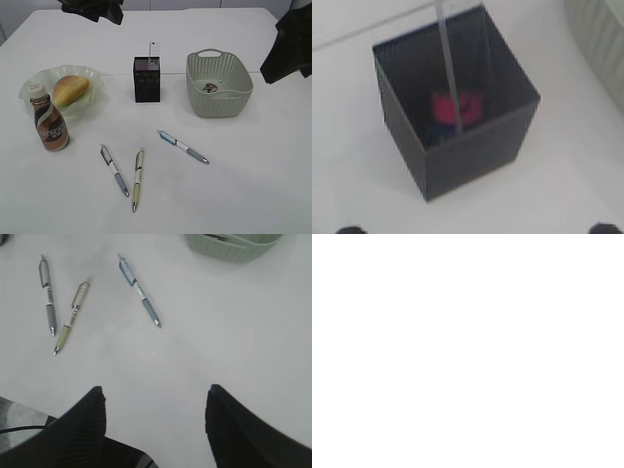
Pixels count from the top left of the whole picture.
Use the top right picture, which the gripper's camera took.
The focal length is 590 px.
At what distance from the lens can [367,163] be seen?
41.8cm

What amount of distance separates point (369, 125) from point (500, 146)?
0.11 meters

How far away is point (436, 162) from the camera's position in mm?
329

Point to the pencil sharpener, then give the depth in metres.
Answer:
[455,104], 0.370 metres

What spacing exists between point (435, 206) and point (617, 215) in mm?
126

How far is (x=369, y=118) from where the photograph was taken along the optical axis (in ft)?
1.42

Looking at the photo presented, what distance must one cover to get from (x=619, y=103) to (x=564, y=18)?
9.0 cm

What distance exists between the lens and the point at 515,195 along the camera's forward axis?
0.41 m

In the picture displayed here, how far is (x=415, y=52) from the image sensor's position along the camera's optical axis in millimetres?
347

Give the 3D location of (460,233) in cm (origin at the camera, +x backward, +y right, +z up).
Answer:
(-40.1, -0.5, -7.9)

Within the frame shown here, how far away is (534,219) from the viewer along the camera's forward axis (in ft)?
1.34

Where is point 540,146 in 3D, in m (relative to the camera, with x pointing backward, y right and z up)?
(-0.430, 0.053, -0.021)

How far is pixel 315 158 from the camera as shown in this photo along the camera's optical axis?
417 mm

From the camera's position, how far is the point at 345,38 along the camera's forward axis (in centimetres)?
45.9

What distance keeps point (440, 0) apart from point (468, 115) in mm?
84
